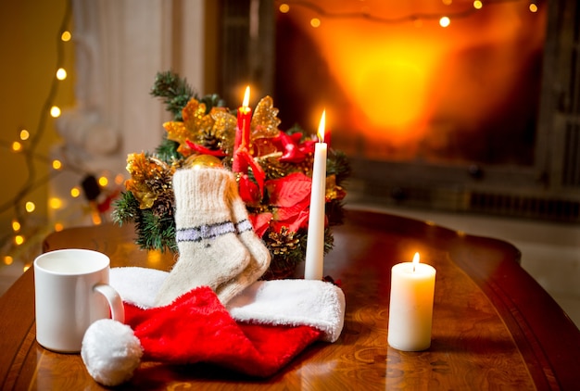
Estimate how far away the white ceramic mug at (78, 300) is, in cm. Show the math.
Edge pixels: (77, 248), (77, 352)
Real span ≈ 10.8 cm
Apparent span = 352 − 248 = 104 px
Focal length ≈ 750 px
Distance from the camera = focal length × real span ÷ apparent span = 750 × 10.8 ÷ 104 = 77.9 cm
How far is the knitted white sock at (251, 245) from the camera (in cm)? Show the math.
Edge pixels: (234, 177), (220, 300)
Real span ≈ 14.9 cm
Apparent span = √((234 − 220)² + (300 − 177)²) = 124 px
Distance from the camera = focal length × real span ÷ apparent span = 750 × 14.9 ÷ 124 = 90.1 cm
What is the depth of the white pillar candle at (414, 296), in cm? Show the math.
Edge pixels: (416, 252), (410, 351)
Real span ≈ 10.9 cm
Apparent span = √((416 − 410)² + (351 − 252)²) = 99 px
Distance from the camera = focal length × real span ÷ apparent span = 750 × 10.9 ÷ 99 = 82.6 cm
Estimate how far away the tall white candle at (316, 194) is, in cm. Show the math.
Edge pixels: (324, 109), (313, 279)
Real span ≈ 20.3 cm
Apparent span = √((324 − 313)² + (279 − 109)²) = 170 px
Distance from the camera = focal length × real span ÷ apparent span = 750 × 20.3 ÷ 170 = 89.6 cm
